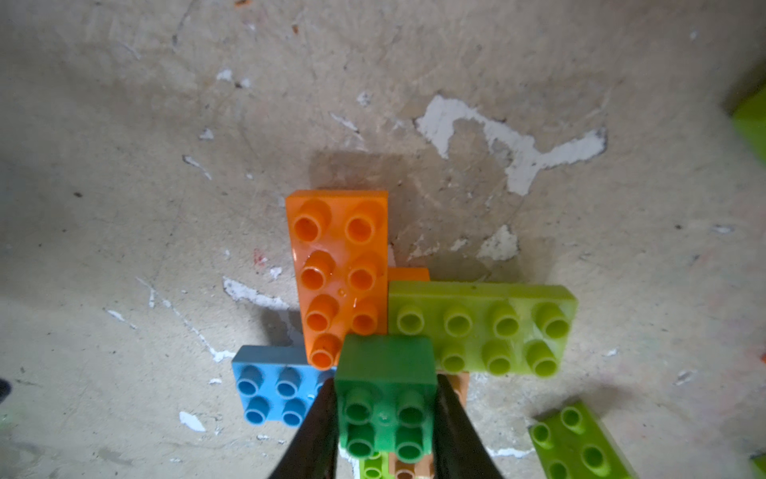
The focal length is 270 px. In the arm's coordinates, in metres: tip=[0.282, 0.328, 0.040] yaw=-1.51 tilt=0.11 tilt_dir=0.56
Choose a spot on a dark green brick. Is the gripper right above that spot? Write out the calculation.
Dark green brick: pixel (385, 361)
Going straight down, the gripper lands at: (383, 391)
Offset right in the image ≈ 0.001 m
Offset up in the image ≈ 0.017 m
Image right, in the arm's axes = (cos(yaw), sin(yaw)) = (cos(-1.51), sin(-1.51)) = (0.061, -0.998)
Image up, in the arm's axes = (-sin(yaw), cos(yaw)) = (0.998, 0.061)
Move = offset right · image right + offset up · image up = 0.001 · (0.061, -0.998) + 0.017 · (0.998, 0.061) = (0.017, 0.000) m
New position = tip + move = (0.282, 0.328) + (0.017, 0.000) = (0.299, 0.328) m
Length of the move = √(0.017² + 0.000²) = 0.017 m
Lined up (within 0.02 m)? 0.017 < 0.02, so yes
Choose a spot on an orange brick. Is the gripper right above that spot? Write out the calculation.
Orange brick: pixel (338, 265)
Going straight down, the gripper lands at: (383, 391)
Offset right in the image ≈ -0.014 m
Offset up in the image ≈ 0.042 m
Image right, in the arm's axes = (cos(yaw), sin(yaw)) = (cos(-1.51), sin(-1.51)) = (0.061, -0.998)
Image up, in the arm's axes = (-sin(yaw), cos(yaw)) = (0.998, 0.061)
Move = offset right · image right + offset up · image up = -0.014 · (0.061, -0.998) + 0.042 · (0.998, 0.061) = (0.041, 0.017) m
New position = tip + move = (0.282, 0.328) + (0.041, 0.017) = (0.323, 0.345) m
Length of the move = √(0.041² + 0.017²) = 0.044 m
Lined up (within 0.02 m)? 0.044 ≥ 0.02, so no
